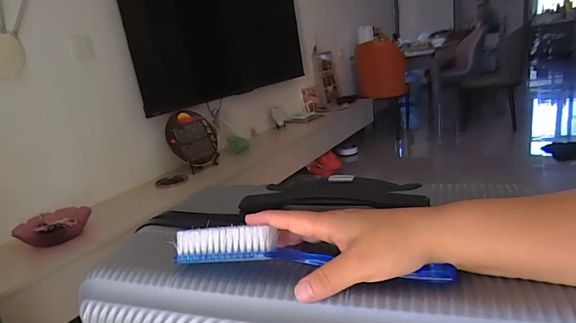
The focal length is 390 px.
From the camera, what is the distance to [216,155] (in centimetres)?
237.9

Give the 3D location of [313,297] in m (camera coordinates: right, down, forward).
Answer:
(0.020, 0.104, 0.299)

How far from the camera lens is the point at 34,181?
183.5 cm

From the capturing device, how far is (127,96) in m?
2.13

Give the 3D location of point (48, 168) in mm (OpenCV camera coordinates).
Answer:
(-1145, 35, 1861)

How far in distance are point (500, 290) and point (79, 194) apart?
209.0 cm

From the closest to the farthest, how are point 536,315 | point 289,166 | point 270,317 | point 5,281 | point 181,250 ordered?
point 536,315, point 270,317, point 181,250, point 5,281, point 289,166

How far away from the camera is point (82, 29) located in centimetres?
185.3

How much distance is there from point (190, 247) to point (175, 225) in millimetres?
124

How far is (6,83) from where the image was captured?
1.59 metres

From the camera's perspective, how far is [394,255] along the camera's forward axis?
0.925ft

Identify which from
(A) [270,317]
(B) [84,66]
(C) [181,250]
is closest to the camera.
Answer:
(A) [270,317]

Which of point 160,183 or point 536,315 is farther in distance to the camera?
point 160,183

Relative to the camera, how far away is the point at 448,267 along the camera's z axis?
296 millimetres

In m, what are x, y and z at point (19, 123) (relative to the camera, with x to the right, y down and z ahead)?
(-1.167, -0.165, 1.691)

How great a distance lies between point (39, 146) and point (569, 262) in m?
2.03

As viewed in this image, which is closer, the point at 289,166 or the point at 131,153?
the point at 131,153

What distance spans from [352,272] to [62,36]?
1927 mm

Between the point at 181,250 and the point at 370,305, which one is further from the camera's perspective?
the point at 181,250

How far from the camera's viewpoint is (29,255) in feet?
4.81

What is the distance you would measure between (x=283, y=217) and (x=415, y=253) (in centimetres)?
11.4

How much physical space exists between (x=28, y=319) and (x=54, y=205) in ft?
2.70

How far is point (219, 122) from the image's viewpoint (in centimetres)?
282.7
